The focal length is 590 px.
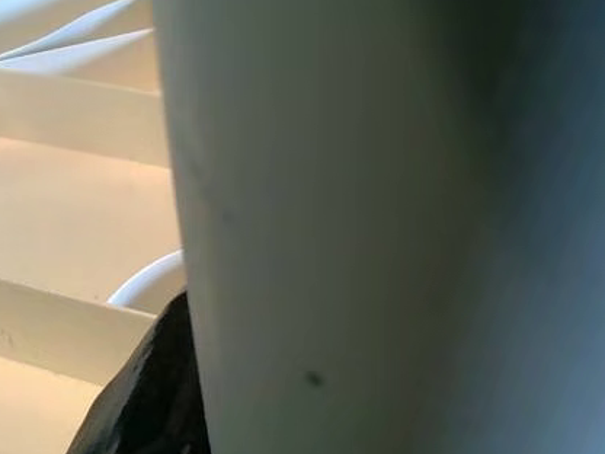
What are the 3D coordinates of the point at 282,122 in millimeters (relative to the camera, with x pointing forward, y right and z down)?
(47, -2, -8)

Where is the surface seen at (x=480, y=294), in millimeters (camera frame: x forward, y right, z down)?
(48, 15, 6)

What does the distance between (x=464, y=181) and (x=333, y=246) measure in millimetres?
12

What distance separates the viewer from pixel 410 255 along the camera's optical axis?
0.048m

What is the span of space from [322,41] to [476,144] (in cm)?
1.4

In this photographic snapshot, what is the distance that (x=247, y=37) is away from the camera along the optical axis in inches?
1.73

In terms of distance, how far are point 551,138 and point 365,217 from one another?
1.5 cm

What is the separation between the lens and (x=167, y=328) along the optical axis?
0.072 m

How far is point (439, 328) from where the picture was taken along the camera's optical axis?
0.165 feet

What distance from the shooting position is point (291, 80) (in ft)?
0.149

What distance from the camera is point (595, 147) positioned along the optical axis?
0.140ft

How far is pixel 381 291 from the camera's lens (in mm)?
50

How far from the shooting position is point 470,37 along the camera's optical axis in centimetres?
4.0

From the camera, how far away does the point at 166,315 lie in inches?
2.94

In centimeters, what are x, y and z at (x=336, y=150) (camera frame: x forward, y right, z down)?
(4.6, 0.3, -0.6)
